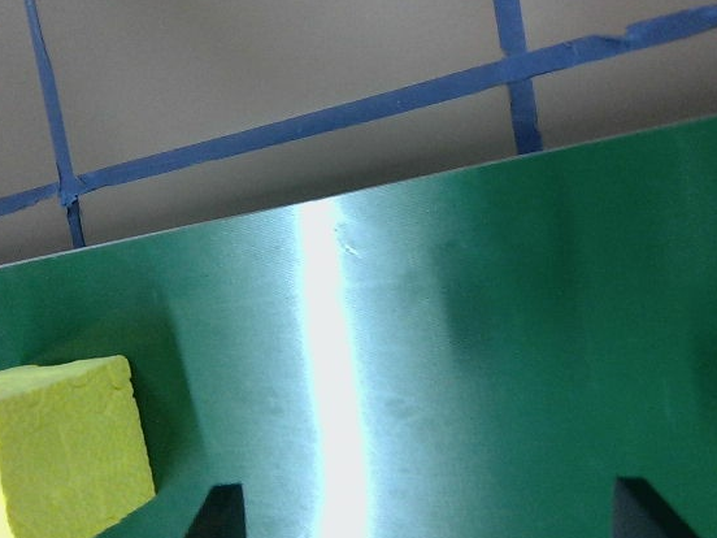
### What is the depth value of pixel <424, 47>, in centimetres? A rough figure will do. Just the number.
25

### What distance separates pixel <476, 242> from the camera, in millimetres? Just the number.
182

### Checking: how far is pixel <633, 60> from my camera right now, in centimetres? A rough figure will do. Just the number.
22

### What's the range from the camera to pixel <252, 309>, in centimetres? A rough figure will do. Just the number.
21

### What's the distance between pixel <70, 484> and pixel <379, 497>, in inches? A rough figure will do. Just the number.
4

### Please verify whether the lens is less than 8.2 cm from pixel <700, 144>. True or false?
false

